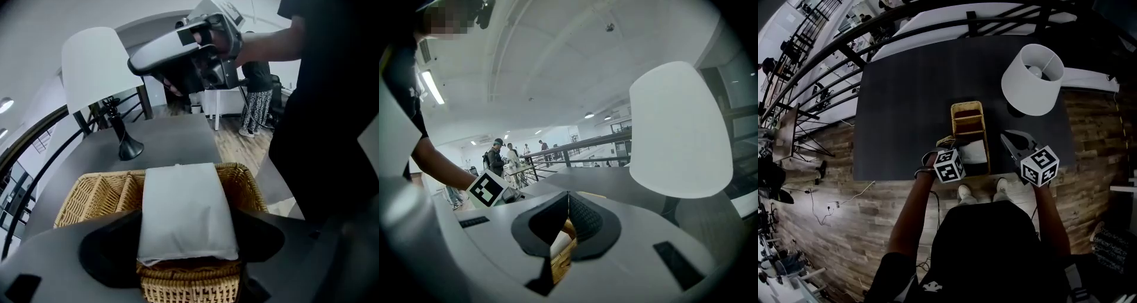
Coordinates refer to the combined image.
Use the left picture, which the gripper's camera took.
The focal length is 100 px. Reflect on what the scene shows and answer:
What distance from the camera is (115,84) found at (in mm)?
165

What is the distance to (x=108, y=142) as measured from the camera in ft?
1.431

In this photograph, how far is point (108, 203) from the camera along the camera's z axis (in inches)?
5.84

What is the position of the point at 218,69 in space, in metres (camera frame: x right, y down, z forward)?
(0.044, -0.126, 0.134)

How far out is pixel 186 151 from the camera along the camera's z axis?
0.323 metres

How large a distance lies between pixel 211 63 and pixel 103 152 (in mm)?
496

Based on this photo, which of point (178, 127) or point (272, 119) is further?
point (272, 119)

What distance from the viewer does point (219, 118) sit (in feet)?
7.536

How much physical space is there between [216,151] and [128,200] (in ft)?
0.858

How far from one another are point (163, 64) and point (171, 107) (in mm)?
3672

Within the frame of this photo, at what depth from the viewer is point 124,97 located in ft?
11.016

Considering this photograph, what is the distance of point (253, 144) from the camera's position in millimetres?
1515

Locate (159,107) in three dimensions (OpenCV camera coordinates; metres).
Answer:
(-1.105, -1.629, 3.646)

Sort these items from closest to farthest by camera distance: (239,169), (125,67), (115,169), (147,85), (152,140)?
(239,169) < (125,67) < (115,169) < (152,140) < (147,85)

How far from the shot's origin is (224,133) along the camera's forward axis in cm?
179.5

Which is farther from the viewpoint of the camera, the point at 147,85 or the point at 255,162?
the point at 147,85

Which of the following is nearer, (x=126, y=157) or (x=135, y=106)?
(x=126, y=157)

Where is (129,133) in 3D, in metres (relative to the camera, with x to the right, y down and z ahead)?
(-0.294, -0.092, 0.470)

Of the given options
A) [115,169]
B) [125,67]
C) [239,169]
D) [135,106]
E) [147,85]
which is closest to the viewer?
[239,169]

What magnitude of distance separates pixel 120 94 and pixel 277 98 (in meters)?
4.716

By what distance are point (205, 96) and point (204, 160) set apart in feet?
6.930

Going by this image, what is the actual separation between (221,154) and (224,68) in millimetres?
1341

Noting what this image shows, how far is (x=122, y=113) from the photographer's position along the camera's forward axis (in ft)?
12.267
